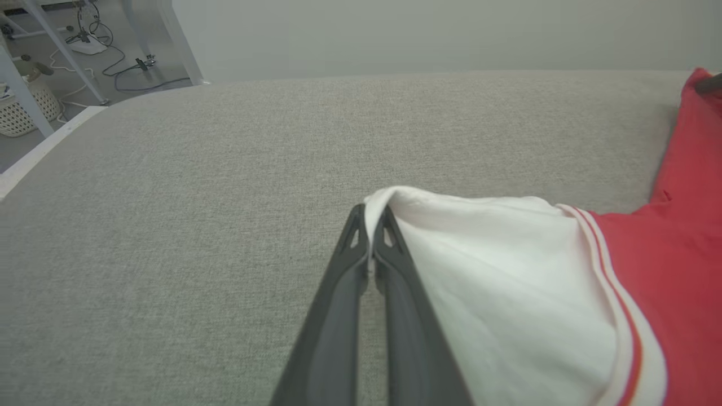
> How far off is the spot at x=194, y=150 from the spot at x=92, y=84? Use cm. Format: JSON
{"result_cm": 117.1}
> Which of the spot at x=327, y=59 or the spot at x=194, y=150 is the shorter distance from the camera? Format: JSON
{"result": "spot at x=194, y=150"}
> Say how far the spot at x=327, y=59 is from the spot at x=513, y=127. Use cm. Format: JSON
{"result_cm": 41.7}
